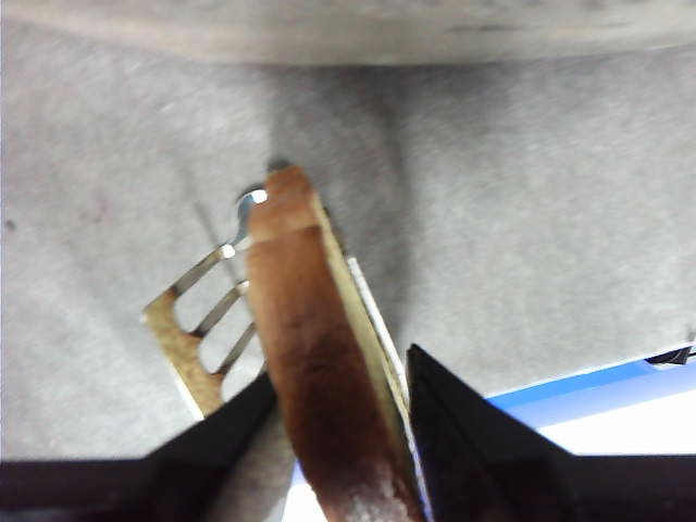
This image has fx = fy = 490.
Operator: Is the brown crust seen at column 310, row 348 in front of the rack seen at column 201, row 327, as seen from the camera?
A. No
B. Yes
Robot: B
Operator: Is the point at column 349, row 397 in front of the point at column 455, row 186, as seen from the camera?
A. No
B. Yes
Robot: B
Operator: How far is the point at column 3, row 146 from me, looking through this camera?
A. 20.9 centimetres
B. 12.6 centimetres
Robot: A
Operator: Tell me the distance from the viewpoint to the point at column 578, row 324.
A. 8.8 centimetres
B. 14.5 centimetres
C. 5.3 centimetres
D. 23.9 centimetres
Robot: D
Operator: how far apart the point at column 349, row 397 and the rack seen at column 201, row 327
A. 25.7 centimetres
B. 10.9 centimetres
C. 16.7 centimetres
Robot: C
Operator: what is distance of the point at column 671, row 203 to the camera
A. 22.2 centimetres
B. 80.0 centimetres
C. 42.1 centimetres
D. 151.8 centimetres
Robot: A
